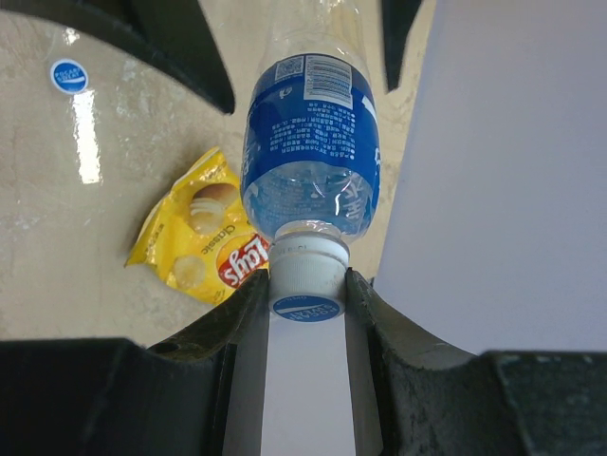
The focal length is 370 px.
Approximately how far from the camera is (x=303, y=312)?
0.140m

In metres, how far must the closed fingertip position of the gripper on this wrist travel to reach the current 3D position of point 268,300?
0.020

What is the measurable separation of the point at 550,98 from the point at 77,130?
58.8 cm

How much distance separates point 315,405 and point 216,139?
0.407 m

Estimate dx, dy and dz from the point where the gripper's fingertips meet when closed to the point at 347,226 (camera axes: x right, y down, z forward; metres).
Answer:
(0.017, -0.021, 0.006)

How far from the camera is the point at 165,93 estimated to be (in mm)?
396

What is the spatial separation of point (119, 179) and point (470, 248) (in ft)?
1.789

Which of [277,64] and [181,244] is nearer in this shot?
[277,64]

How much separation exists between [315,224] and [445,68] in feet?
1.924

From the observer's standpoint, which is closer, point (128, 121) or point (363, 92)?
point (363, 92)

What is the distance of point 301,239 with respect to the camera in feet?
0.456

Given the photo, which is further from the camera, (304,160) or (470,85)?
(470,85)

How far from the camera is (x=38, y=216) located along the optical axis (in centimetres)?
36.6

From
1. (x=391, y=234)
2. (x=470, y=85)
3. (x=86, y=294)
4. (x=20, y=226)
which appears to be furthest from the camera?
(x=391, y=234)

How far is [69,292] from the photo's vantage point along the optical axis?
1.355ft

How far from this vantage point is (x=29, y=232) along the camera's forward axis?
1.203 feet

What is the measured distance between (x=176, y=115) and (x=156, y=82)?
0.040m

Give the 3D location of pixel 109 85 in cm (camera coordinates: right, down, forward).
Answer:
(-19.7, -14.5, 36.1)

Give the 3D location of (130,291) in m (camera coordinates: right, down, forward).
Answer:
(-0.224, 0.071, 0.459)

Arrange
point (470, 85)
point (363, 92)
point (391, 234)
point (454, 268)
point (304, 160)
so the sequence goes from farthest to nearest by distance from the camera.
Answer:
point (391, 234), point (454, 268), point (470, 85), point (363, 92), point (304, 160)

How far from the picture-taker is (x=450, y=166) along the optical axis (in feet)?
2.108

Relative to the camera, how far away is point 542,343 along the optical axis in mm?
577

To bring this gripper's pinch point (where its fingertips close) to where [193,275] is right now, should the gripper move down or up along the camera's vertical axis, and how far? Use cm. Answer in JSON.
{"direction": "down", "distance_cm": 3.6}

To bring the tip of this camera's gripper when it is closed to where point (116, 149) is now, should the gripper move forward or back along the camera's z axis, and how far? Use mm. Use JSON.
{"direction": "forward", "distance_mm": 238}

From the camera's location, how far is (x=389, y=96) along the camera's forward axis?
614mm

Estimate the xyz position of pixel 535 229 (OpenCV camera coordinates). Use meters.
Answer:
(0.338, -0.007, 0.557)

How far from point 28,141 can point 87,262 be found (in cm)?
13.9
